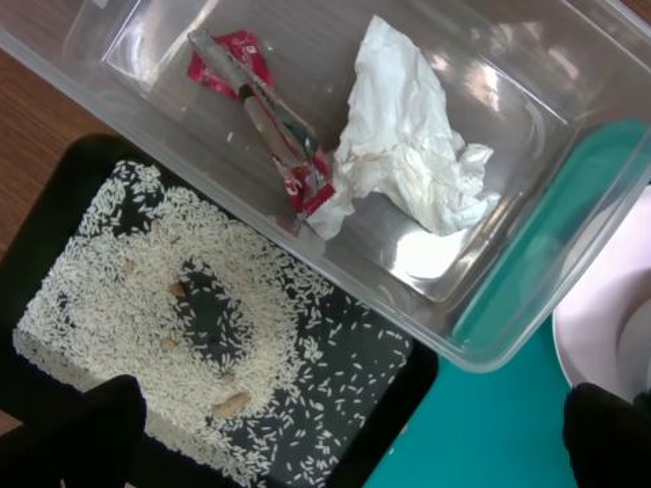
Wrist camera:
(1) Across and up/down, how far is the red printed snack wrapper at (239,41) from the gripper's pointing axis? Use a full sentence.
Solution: The sideways and vertical offset from the gripper's axis to the red printed snack wrapper at (239,41) is 7.6cm left and 6.6cm up.
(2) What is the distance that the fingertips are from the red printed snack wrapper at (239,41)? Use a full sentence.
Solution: The gap from the gripper tips to the red printed snack wrapper at (239,41) is around 26.1cm.
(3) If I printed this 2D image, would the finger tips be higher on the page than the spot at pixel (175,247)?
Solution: No.
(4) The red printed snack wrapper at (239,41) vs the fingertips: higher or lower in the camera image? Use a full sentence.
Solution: In the camera image, the red printed snack wrapper at (239,41) appears higher than the fingertips.
